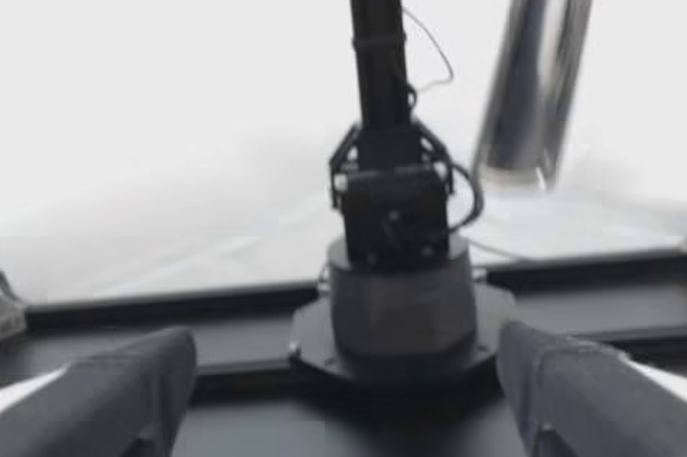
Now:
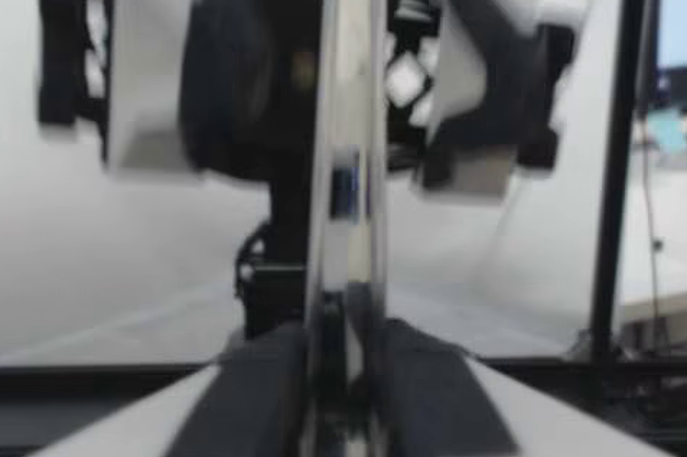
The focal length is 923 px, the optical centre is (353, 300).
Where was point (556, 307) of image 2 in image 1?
[667, 199]
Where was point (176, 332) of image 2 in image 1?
[277, 253]
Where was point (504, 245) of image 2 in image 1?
[609, 136]
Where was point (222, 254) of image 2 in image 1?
[316, 170]
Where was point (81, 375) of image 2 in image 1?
[187, 300]
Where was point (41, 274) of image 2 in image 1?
[139, 204]
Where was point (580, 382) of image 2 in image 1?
out of view
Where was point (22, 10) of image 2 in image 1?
out of view
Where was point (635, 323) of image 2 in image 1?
out of view
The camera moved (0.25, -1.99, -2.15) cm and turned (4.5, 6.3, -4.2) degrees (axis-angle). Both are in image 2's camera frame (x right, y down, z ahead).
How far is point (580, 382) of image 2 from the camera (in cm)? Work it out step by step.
In image 1: out of view, so can't triangulate
Depth by eye: about 92.3 cm
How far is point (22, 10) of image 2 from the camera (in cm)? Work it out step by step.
In image 1: out of view, so can't triangulate
Depth by eye: about 90.0 cm
